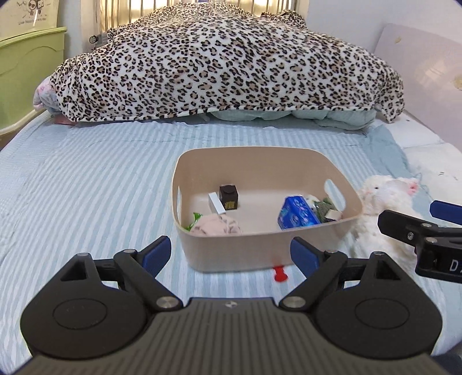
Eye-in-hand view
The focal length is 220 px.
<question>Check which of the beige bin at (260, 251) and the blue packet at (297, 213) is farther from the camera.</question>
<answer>The blue packet.</answer>
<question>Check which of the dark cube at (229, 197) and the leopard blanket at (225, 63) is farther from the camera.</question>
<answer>The leopard blanket.</answer>
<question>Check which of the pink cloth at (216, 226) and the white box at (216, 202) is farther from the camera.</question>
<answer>The white box.</answer>
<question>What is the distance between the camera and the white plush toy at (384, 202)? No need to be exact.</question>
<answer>About 33 cm.</answer>
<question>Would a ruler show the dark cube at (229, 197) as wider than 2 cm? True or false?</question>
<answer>True.</answer>
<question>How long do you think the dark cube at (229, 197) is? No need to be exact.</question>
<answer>Probably 5 cm.</answer>
